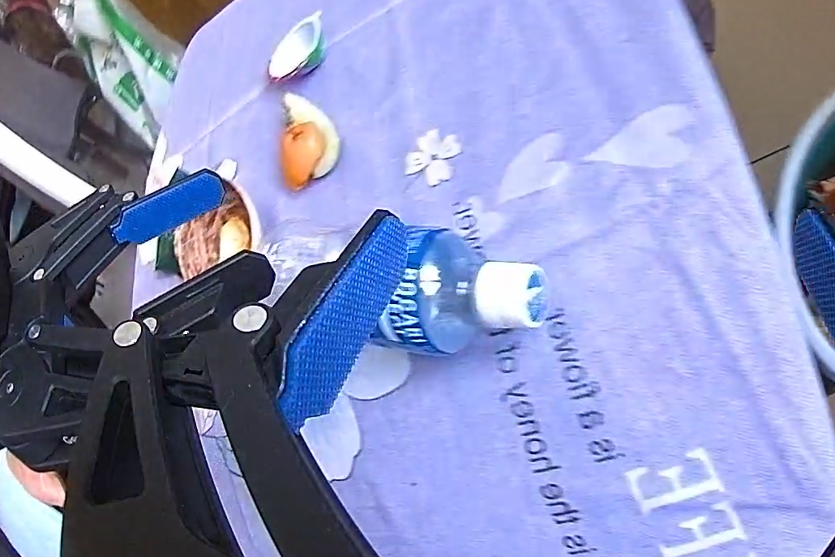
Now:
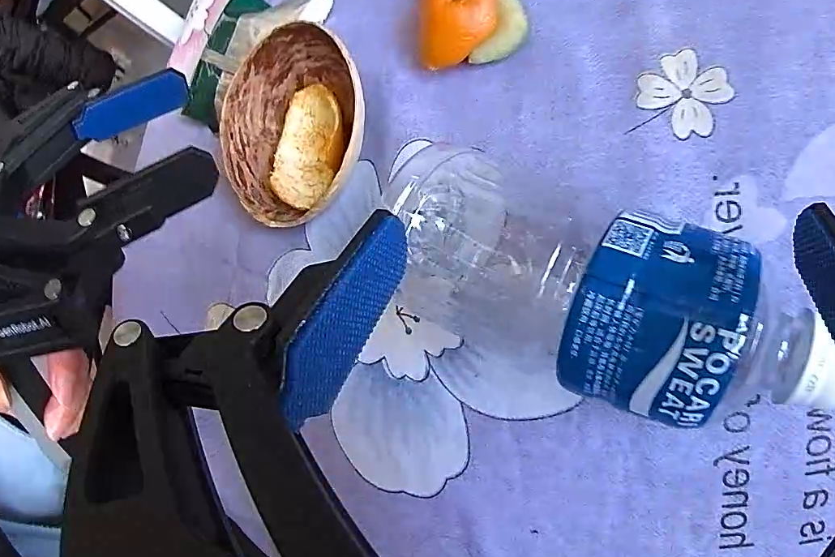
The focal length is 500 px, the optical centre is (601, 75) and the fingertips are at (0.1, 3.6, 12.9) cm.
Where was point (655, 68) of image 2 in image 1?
[414, 147]
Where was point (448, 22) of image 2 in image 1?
[295, 156]
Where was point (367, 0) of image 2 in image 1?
[256, 156]
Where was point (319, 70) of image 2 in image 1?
[232, 208]
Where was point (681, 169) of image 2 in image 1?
[435, 204]
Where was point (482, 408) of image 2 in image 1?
[360, 395]
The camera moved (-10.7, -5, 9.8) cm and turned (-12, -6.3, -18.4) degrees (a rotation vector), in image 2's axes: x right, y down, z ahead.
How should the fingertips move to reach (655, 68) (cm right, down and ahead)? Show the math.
Same point in image 1: (414, 147)
Lens distortion: too large to triangulate
Depth by eye ≈ 21.4 cm
Right of the camera = (x − centre x) × depth ÷ focal length = (655 − 601) × 21.4 ÷ 500 = 2.3 cm
Down from the camera = (y − centre y) × depth ÷ focal length = (68 − 75) × 21.4 ÷ 500 = -0.3 cm
From the fingertips = (right, down, depth) − fingertips = (2.3, -0.3, 21.4) − (0.1, 3.6, 12.9) = (2.2, -3.9, 8.5) cm
Would closing now pinch that exact spot? no
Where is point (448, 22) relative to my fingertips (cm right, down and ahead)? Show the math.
Same point in image 1: (295, 156)
Lens distortion: too large to triangulate
Depth by eye ≈ 21.7 cm
Right of the camera ≈ -6.9 cm
Down from the camera ≈ -2.4 cm
From the fingertips = (right, down, depth) − fingertips = (-6.9, -2.4, 21.7) − (0.1, 3.6, 12.9) = (-7.0, -6.0, 8.8) cm
Would closing now pinch that exact spot? no
